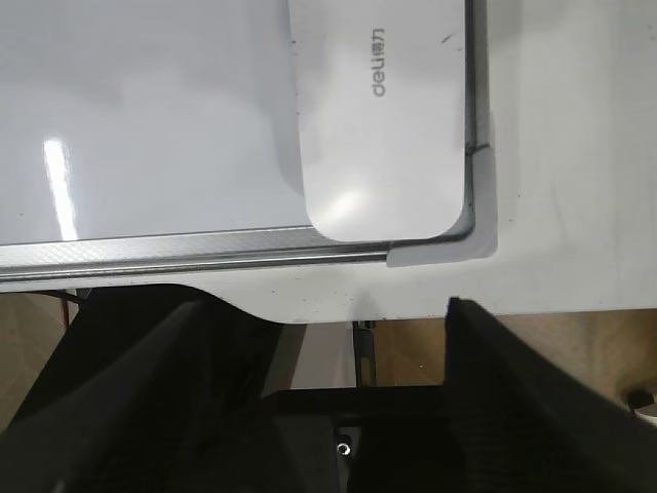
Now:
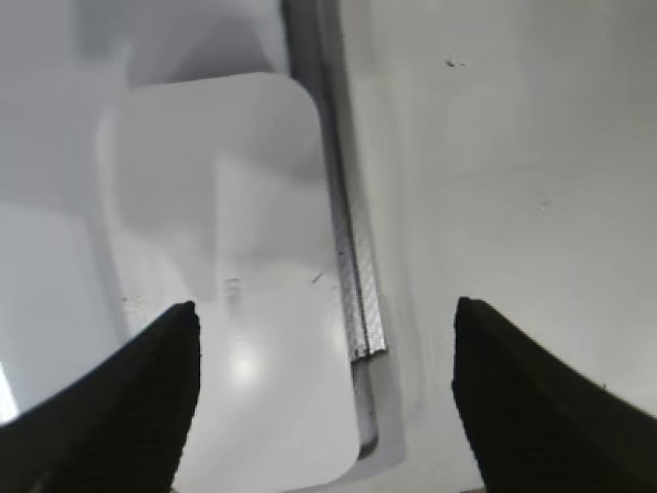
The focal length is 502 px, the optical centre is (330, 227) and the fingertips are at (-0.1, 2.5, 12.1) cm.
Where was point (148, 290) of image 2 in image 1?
[312, 35]
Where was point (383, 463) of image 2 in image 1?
[475, 250]
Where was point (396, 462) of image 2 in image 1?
[487, 251]
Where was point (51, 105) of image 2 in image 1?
out of view
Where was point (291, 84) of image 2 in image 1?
out of view
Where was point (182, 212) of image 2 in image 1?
out of view
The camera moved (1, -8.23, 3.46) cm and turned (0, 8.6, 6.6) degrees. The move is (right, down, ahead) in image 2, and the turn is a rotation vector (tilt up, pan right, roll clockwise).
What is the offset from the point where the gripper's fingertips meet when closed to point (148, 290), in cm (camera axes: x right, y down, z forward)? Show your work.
In image 1: (312, 35)
Lens distortion: small
With the camera's turn undone = (312, 35) rotated by (0, -8.6, -6.6) degrees = (213, 39)
Disparity in y = 39 − 290 = -251 px
Pixels from centre = 39 − 227 = -188 px
Depth = (focal length × move down − pixels from centre × move ahead) ÷ disparity = (502 × (-8.23) − (-188) × 3.46) ÷ (-251) = (-4131.46 − (-650.48)) ÷ (-251) = -3480.98 ÷ (-251) = 13.9 cm
Right of the camera = (x − centre x) × depth ÷ focal length = (148 − 330) × 13.9 ÷ 502 = -5.0 cm
Down from the camera = (y − centre y) × depth ÷ focal length = (290 − 227) × 13.9 ÷ 502 = 1.7 cm
Offset = (right, down, depth) − fingertips = (-5.0, 1.7, 13.9) − (-0.1, 2.5, 12.1) = (-4.9, -0.8, 1.8) cm
Between the fingers? no
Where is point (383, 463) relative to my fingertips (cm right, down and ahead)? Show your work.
In image 1: (475, 250)
Lens distortion: small
With the camera's turn undone = (475, 250) rotated by (0, -8.6, -6.6) degrees = (398, 237)
Disparity in y = 237 − 463 = -226 px
Pixels from centre = 237 − 227 = 10 px
Depth = (focal length × move down − pixels from centre × move ahead) ÷ disparity = (502 × (-8.23) − 10 × 3.46) ÷ (-226) = (-4131.46 − 34.6) ÷ (-226) = -4166.06 ÷ (-226) = 18.4 cm
Right of the camera = (x − centre x) × depth ÷ focal length = (383 − 330) × 18.4 ÷ 502 = 1.9 cm
Down from the camera = (y − centre y) × depth ÷ focal length = (463 − 227) × 18.4 ÷ 502 = 8.7 cm
Offset = (right, down, depth) − fingertips = (1.9, 8.7, 18.4) − (-0.1, 2.5, 12.1) = (2.0, 6.2, 6.3) cm
Between the fingers? no
